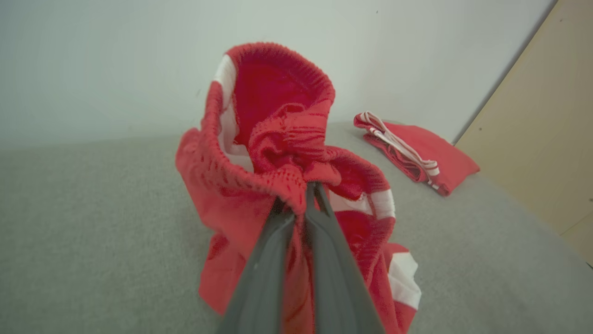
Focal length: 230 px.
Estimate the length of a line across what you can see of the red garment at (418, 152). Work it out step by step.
True span ≈ 19.5 cm
Opposite edges: (360, 113), (461, 182)
Apparent span = √((461 − 360)² + (182 − 113)²) = 122 px
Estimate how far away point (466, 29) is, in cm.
65.7
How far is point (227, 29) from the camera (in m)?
0.379
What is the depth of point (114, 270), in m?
0.144
